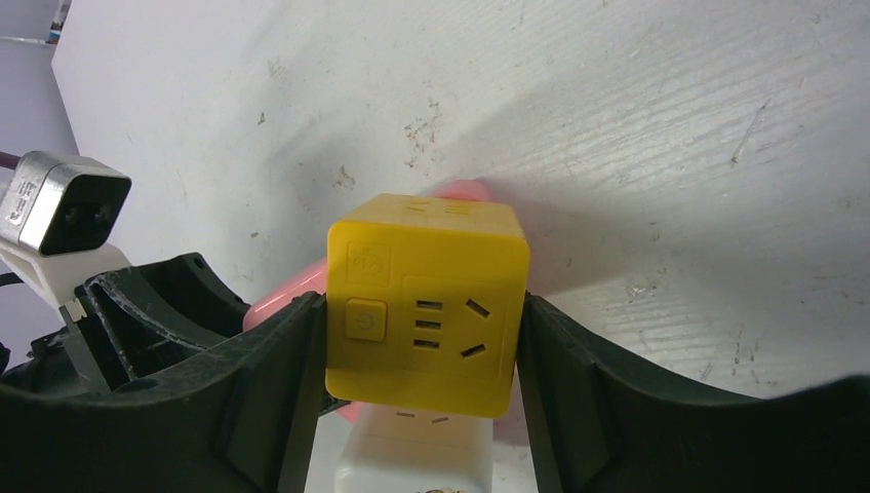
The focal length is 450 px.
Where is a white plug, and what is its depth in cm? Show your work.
Pixel: (414, 451)
Edge pixels: (345, 448), (491, 448)
Apparent size = 491 - 345 = 146 px
Physical size ≈ 5.7 cm
Distance = focal length · physical size / apparent size = 450 · 5.7 / 146 = 17.6 cm
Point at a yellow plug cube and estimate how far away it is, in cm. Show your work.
Pixel: (427, 256)
Edge pixels: (326, 291), (520, 313)
Apparent size = √((520 - 326)² + (313 - 291)²) = 195 px
Physical size ≈ 5.7 cm
Distance = focal length · physical size / apparent size = 450 · 5.7 / 195 = 13.2 cm
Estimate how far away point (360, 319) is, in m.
0.132
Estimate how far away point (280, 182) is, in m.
0.322
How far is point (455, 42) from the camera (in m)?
0.209
